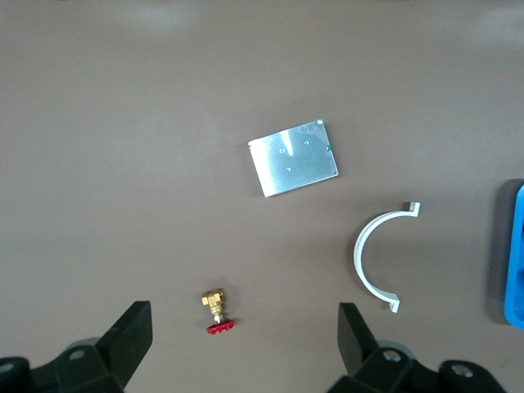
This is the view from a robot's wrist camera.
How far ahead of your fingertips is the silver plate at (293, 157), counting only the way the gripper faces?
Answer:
15.0 in.
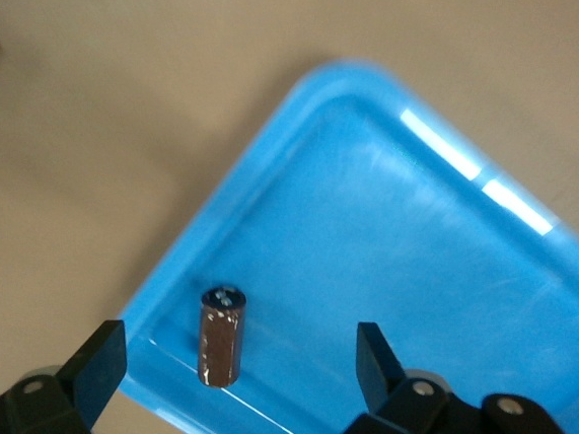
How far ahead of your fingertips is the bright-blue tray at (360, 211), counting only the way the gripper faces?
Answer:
3.8 in.
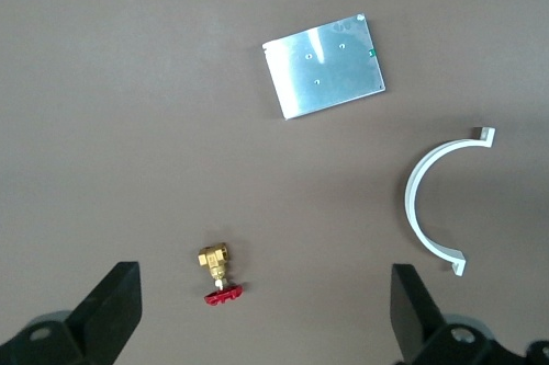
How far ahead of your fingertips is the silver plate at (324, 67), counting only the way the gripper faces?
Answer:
14.6 in.
